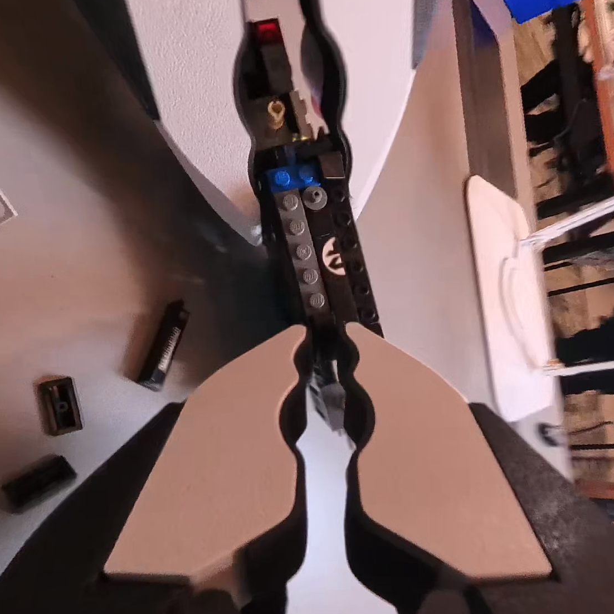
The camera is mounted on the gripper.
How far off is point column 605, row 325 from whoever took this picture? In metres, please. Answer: The depth is 2.095 m.
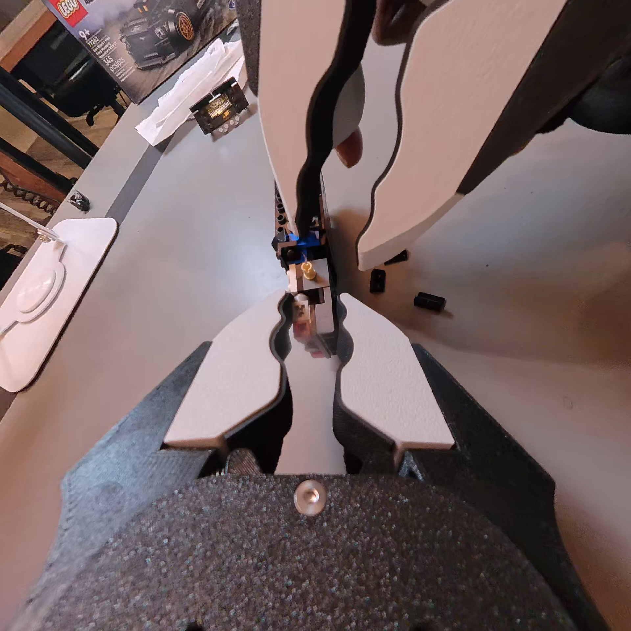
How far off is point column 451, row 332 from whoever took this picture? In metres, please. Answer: The depth is 0.157 m.
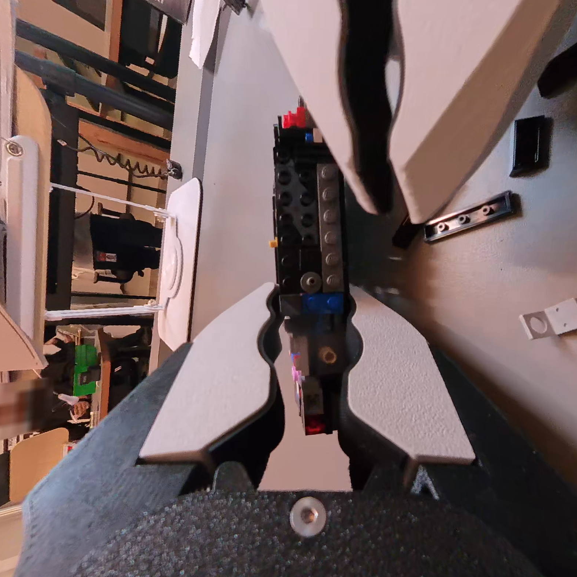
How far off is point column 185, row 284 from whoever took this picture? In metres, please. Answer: The depth is 0.392 m.
